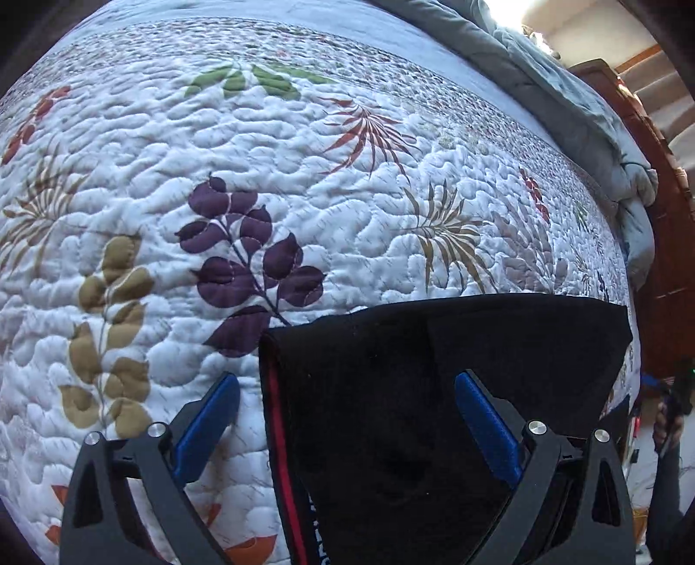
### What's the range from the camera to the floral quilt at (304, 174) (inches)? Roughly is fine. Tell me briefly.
I'd estimate 6 inches.

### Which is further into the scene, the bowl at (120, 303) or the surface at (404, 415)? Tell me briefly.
I don't see the bowl anywhere in the frame.

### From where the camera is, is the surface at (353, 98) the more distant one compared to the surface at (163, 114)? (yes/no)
yes

